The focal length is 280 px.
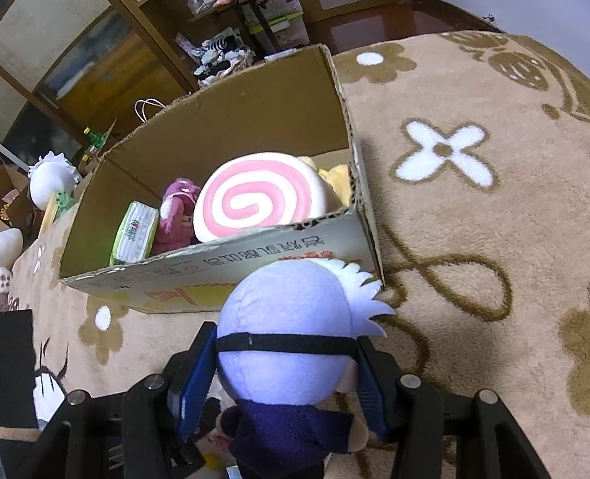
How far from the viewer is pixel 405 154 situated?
0.725 ft

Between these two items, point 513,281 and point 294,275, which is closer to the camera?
point 294,275

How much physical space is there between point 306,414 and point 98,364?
0.32m

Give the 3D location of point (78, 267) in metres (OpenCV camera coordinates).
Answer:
(-0.195, 0.022, 0.194)

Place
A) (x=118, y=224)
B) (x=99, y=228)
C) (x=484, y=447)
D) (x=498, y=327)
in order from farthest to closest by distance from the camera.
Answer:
(x=118, y=224), (x=99, y=228), (x=498, y=327), (x=484, y=447)

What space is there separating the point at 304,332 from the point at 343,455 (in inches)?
5.09

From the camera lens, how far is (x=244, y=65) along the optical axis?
104.7 cm

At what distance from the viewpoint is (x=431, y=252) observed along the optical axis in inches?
7.02

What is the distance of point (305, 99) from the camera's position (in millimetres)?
193

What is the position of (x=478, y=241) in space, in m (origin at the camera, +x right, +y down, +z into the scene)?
(0.130, 0.000, 0.166)

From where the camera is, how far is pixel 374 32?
3.946 feet

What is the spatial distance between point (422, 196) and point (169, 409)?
0.21 meters

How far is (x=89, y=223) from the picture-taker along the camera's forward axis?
0.21 m

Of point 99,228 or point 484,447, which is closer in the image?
point 484,447

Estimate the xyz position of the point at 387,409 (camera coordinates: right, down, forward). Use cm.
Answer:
(2.8, 4.9, 6.7)

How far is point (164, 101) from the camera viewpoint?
1207 mm

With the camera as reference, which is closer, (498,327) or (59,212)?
(498,327)

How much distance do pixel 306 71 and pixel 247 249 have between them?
0.14 meters

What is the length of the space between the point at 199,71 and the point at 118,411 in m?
1.35

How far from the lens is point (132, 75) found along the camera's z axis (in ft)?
3.38

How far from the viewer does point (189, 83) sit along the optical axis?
1.10 meters

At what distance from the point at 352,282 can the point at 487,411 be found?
72mm

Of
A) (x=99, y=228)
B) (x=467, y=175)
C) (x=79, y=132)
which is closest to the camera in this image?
(x=467, y=175)
